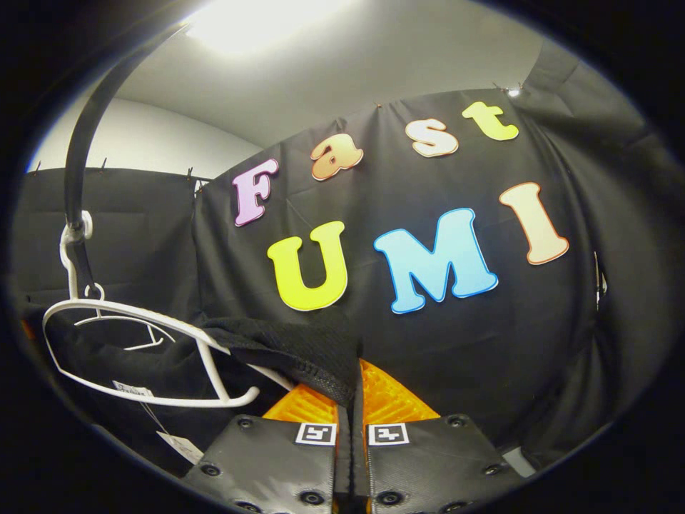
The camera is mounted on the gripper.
farther object (the spot at (536,189) | the spot at (327,409)): the spot at (536,189)
deeper of the spot at (231,225) and the spot at (423,313): the spot at (231,225)
depth diff the spot at (408,231) - the spot at (487,337): 17.5 cm
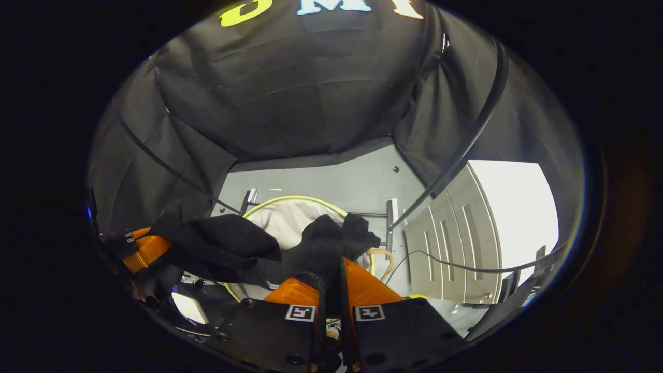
farther object (the hamper near (295,198) | the spot at (356,92)): the spot at (356,92)
deeper of the spot at (219,192) and the spot at (453,260): the spot at (219,192)
depth diff the spot at (205,166) - the spot at (203,131): 13.1 cm
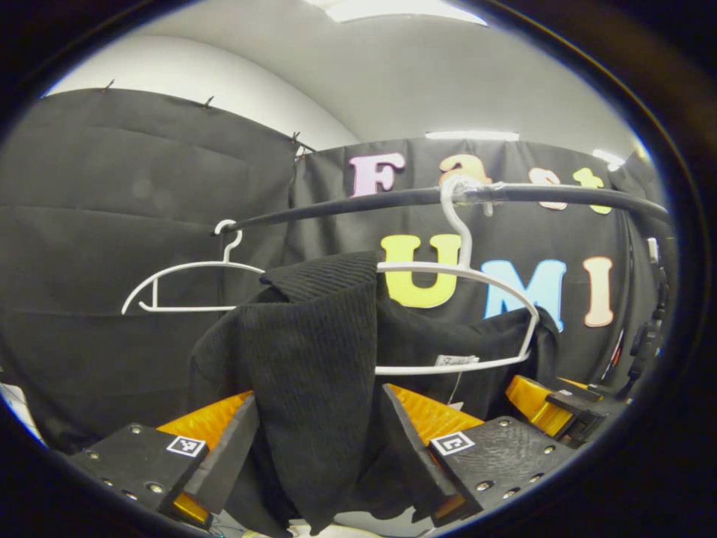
farther object (the black knitted garment near (311,350) | the spot at (205,163)): the spot at (205,163)
deeper of the spot at (473,183) and the spot at (182,392): the spot at (182,392)
depth diff the spot at (380,164) - the spot at (260,342): 100.3 cm
